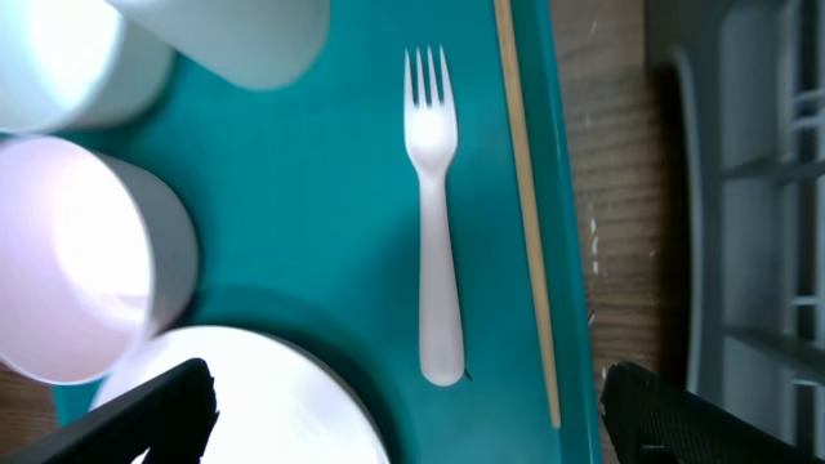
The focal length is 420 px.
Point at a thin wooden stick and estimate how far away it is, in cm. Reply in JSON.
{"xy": [513, 66], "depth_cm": 19.3}
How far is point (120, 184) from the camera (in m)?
0.189
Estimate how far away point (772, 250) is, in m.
0.128
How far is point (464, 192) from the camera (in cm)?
20.6
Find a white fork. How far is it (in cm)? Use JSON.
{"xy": [431, 126], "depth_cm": 20.2}
